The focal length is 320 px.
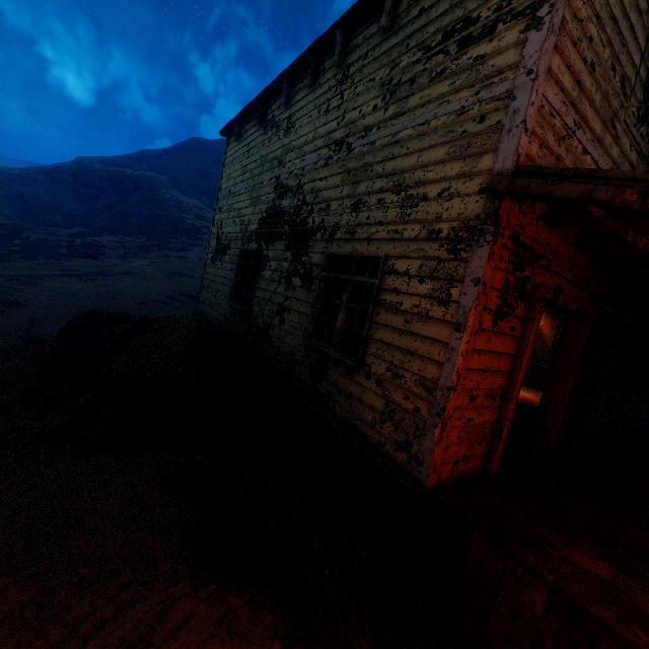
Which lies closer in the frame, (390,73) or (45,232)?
(390,73)

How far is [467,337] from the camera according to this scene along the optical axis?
3.17 metres

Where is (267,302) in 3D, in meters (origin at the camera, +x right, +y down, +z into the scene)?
(-1.22, -0.46, 6.89)

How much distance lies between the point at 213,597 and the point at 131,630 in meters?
0.61

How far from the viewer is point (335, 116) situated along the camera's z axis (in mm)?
5570

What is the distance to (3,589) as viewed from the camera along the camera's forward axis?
248 cm

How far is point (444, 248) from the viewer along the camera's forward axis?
11.4ft

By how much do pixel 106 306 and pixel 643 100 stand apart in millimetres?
15841

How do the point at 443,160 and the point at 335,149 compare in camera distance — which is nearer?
the point at 443,160

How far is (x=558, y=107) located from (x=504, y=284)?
1.81 meters

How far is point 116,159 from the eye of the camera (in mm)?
44438

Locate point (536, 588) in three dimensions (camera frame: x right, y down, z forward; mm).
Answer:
(1607, 1999, 2455)

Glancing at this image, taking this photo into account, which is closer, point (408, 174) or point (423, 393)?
point (423, 393)

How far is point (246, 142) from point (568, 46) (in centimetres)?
795

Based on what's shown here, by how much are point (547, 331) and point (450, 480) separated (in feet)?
33.4

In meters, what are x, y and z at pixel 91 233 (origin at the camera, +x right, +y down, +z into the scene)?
(-18.87, -7.36, 26.31)

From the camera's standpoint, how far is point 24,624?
2295mm

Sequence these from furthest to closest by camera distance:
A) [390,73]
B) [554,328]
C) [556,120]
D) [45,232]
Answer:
[45,232] → [554,328] → [390,73] → [556,120]

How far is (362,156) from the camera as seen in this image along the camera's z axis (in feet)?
15.9

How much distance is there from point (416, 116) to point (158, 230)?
28.9m

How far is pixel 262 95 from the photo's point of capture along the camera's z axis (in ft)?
26.2

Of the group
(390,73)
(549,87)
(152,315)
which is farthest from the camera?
(152,315)

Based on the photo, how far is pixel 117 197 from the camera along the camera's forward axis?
31.4 metres
